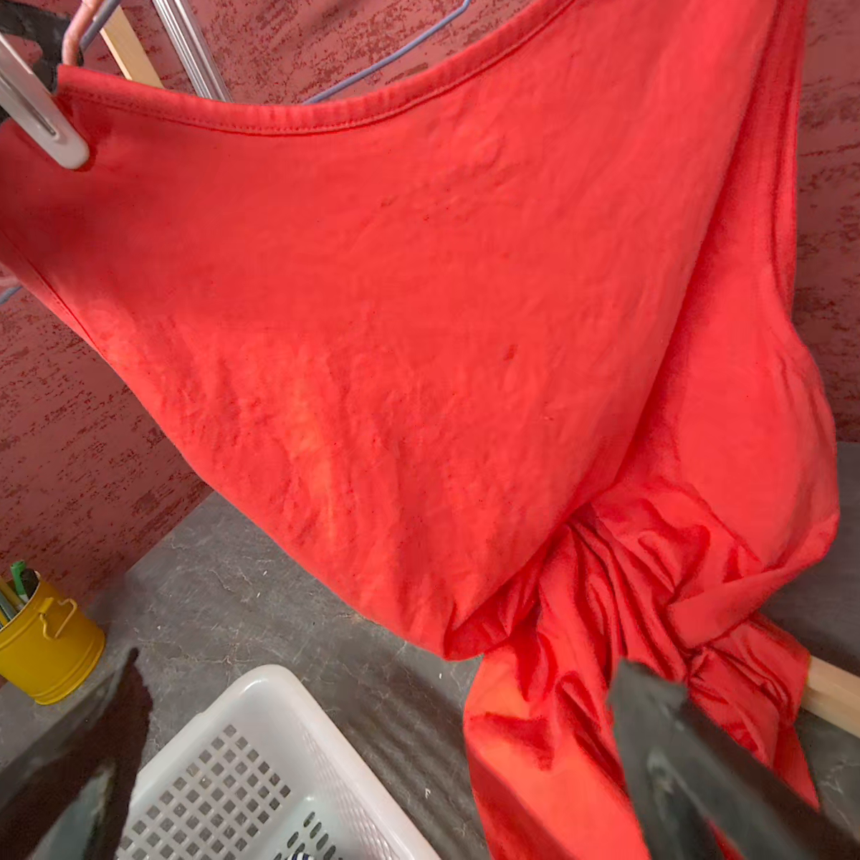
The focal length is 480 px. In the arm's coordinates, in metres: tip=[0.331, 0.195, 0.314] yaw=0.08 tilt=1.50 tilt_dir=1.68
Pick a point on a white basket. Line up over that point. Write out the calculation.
White basket: pixel (261, 783)
Spot straight below the gripper: below the picture
Offset right in the picture ≈ -0.197 m
Offset up in the picture ≈ 0.122 m
Picture right, in the arm's axes = (cos(yaw), sin(yaw)) = (cos(0.08), sin(0.08)) = (0.997, 0.080)
Picture up, in the arm's axes = (-sin(yaw), cos(yaw)) = (-0.080, 0.997)
Move = offset right × picture right + offset up × picture up = -0.197 × (0.997, 0.080) + 0.122 × (-0.080, 0.997) = (-0.206, 0.106) m
New position = tip + move = (0.331, 0.195) + (-0.206, 0.106) = (0.125, 0.301) m
Length of the move = √((-0.206)² + 0.106²) = 0.232 m
Lined up before moving (within 0.02 m)? 0.232 ≥ 0.02, so no
